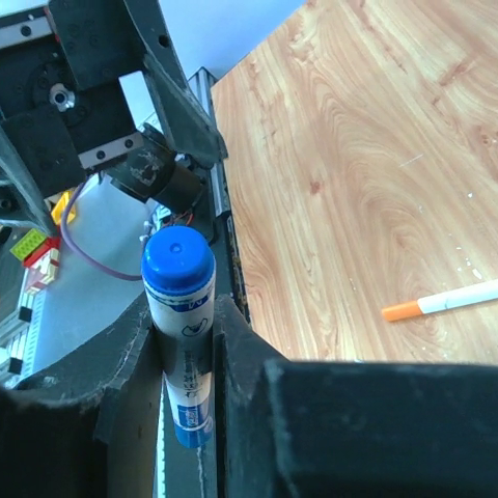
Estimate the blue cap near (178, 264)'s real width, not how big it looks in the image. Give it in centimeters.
Just about 1.4 cm.

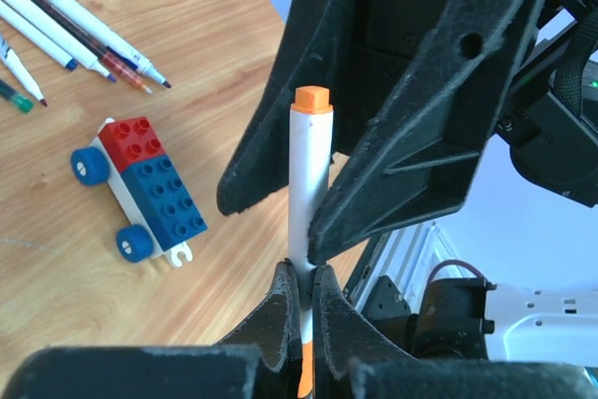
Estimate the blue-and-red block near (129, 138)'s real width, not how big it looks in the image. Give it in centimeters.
Just about 3.5 cm.

